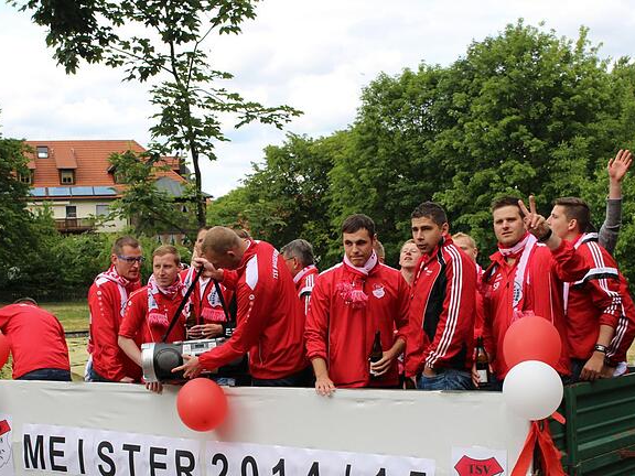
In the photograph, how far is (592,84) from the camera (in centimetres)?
3494

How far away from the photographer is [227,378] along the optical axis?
5.79 meters

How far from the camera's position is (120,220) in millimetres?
8162

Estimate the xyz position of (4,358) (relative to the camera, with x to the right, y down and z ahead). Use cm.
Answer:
(-265, 103, 718)

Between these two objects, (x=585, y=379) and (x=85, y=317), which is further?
(x=85, y=317)

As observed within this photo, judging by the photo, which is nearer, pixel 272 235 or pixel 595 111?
pixel 272 235

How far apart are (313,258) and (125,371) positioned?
2.01 metres

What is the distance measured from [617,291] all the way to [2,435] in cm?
469

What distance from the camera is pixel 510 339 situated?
14.7 ft

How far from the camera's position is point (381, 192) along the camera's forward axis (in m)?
41.3

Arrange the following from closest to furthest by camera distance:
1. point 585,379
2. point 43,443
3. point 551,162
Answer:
point 585,379
point 43,443
point 551,162

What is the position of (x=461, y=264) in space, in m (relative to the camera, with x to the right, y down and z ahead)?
(0.85, 0.16, 5.11)

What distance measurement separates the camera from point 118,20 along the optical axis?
781 cm

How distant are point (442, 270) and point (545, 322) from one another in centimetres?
83

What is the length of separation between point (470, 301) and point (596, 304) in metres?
0.73

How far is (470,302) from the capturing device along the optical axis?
5036 millimetres

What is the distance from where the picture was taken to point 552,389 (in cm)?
413

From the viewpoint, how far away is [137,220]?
808 cm

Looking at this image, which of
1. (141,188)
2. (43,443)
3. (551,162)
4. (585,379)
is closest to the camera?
(585,379)

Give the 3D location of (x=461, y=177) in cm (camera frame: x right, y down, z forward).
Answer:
(605, -253, 3652)

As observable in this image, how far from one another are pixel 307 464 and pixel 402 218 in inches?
1404

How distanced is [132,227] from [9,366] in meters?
5.56

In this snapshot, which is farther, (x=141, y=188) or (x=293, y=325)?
(x=141, y=188)
